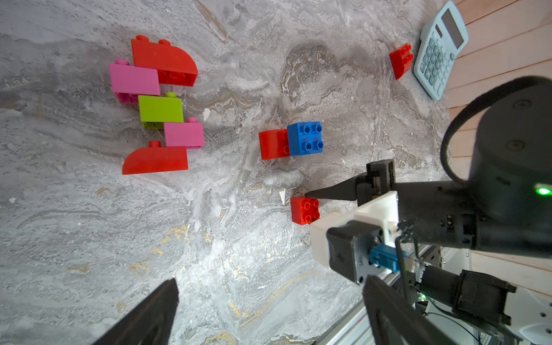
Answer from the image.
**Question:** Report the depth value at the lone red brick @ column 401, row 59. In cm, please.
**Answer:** Approximately 35.2 cm.

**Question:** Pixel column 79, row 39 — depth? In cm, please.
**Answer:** Approximately 15.7 cm.

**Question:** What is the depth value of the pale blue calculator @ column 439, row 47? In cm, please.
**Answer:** Approximately 41.1 cm.

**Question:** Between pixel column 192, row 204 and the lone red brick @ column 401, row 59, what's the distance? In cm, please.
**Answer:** Approximately 42.1 cm.

